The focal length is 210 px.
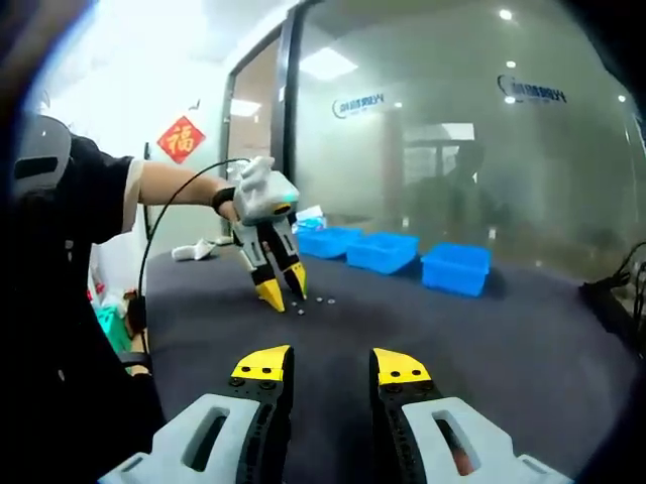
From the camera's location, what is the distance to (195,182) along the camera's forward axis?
26.7cm

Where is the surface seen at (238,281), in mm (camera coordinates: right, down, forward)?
(-180, 63, 378)

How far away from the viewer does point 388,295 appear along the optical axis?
1.062ft

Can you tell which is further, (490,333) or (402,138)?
(402,138)

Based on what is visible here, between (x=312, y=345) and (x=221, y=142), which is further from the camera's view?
(x=221, y=142)

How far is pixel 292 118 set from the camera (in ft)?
3.052

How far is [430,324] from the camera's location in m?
0.236

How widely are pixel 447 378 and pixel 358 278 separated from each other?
0.265 meters

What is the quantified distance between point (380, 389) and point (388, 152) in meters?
0.722

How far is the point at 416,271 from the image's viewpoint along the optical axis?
16.79 inches

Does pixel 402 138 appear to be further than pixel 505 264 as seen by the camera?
Yes

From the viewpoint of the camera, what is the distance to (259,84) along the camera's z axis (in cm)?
118.5

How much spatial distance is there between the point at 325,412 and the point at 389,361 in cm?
8.5

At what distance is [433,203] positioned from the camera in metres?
0.593

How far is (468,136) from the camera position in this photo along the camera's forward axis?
0.463m

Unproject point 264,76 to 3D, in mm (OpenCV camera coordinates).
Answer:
(-501, -1277, 1132)

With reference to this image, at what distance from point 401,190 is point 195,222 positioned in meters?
1.634
